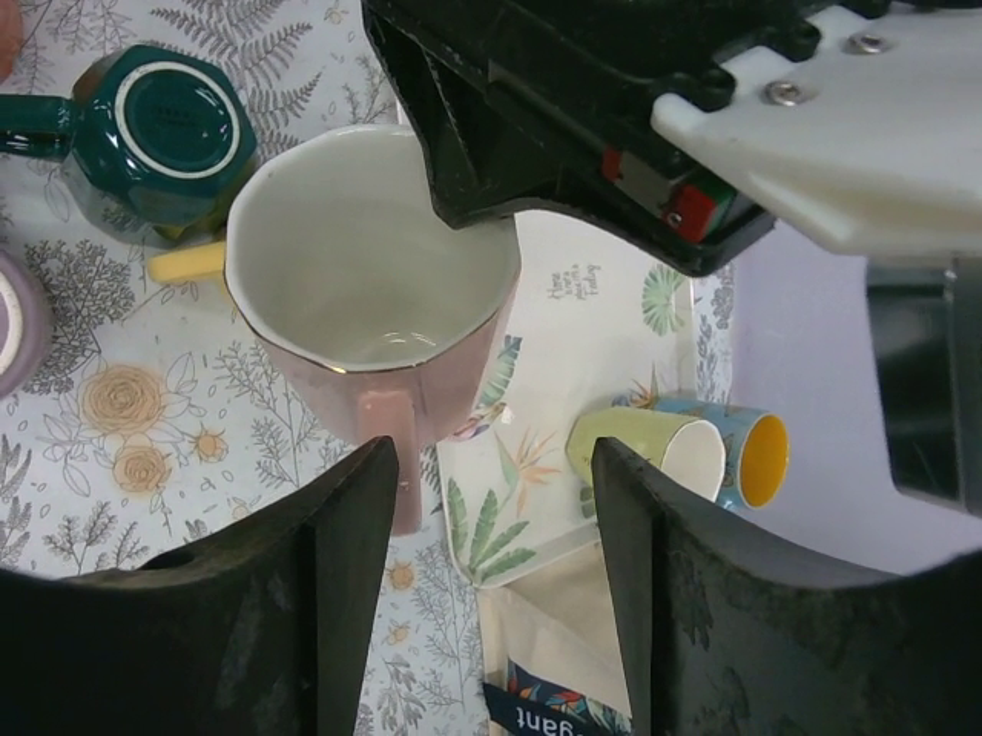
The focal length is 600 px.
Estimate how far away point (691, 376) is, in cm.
63.3
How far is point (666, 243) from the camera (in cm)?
9.3
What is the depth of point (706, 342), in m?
0.650
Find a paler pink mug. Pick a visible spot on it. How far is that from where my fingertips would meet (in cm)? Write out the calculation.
Where the fingertips would meet: pixel (489, 452), depth: about 14.9 cm
Paler pink mug: pixel (376, 305), depth: about 22.3 cm
Forward = object depth - fingertip depth = 22.3 - 14.9 = 7.4 cm
Right of the fingertips: about -4.3 cm
Down from the fingertips: about -4.5 cm
Straight-line distance = sqrt(forward^2 + right^2 + down^2) = sqrt(7.4^2 + (-4.3)^2 + (-4.5)^2) = 9.7 cm
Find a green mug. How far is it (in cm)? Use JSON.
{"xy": [151, 138], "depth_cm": 24.3}
